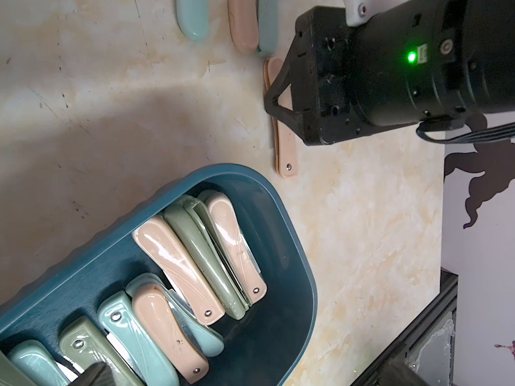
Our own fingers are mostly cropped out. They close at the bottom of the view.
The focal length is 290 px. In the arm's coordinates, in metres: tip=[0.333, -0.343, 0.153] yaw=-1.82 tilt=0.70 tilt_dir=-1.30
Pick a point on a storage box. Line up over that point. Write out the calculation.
Storage box: pixel (278, 340)
Going straight down, the gripper lands at: (135, 279)
Offset right in the picture ~ 0.106 m
Offset up in the picture ~ -0.064 m
Picture right, in the arm's axes = (cos(yaw), sin(yaw)) = (cos(-1.82), sin(-1.82)) = (-0.247, -0.969)
Picture up, in the arm's axes = (-sin(yaw), cos(yaw)) = (0.969, -0.247)
Move = offset right * picture right + offset up * picture up = 0.106 * (-0.247, -0.969) + (-0.064) * (0.969, -0.247) = (-0.088, -0.087) m
Goal = tip + move = (0.333, -0.343) + (-0.088, -0.087) = (0.245, -0.430) m
Distance to move = sqrt((-0.088)**2 + (-0.087)**2) = 0.124 m
Lined up to begin with (within 0.02 m)? 0.124 >= 0.02, so no
